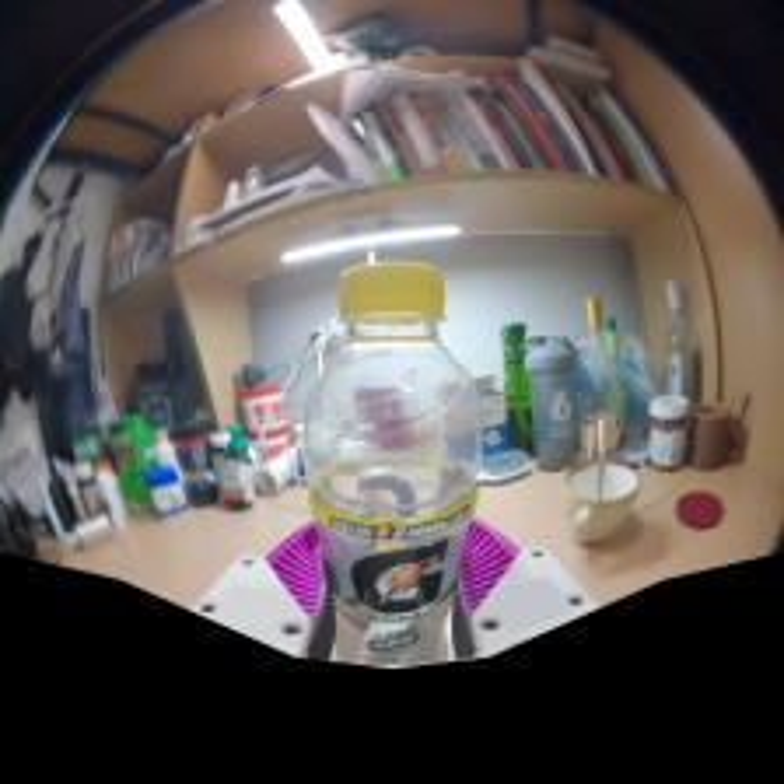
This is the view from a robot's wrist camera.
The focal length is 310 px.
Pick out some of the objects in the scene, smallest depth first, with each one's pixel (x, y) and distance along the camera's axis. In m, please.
- cream mug: [593, 516]; 0.232 m
- book: [390, 169]; 0.412 m
- gray shaker bottle: [547, 358]; 0.435 m
- green glass bottle: [516, 383]; 0.543 m
- red and white canister: [264, 404]; 0.619 m

